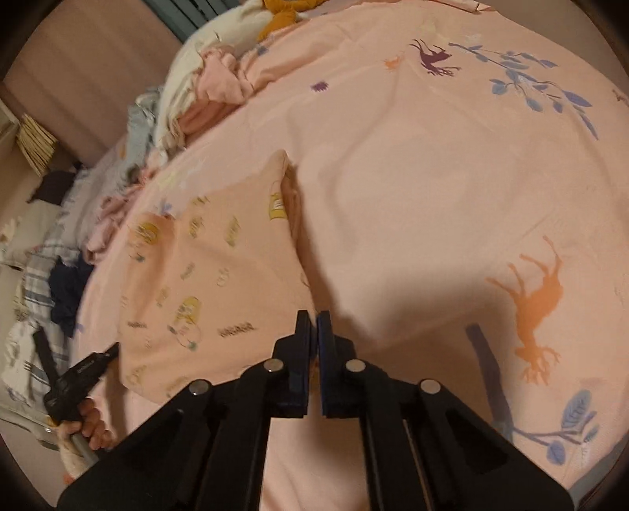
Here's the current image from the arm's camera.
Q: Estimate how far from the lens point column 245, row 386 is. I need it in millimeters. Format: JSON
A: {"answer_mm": 65}
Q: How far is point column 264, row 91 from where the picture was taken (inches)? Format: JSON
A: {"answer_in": 14.7}
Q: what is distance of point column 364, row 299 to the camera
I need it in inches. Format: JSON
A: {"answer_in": 5.4}
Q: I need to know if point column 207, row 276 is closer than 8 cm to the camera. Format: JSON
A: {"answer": false}
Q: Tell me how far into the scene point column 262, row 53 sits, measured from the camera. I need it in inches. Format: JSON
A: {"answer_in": 15.1}
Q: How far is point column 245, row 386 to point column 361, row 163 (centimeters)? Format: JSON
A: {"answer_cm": 18.0}
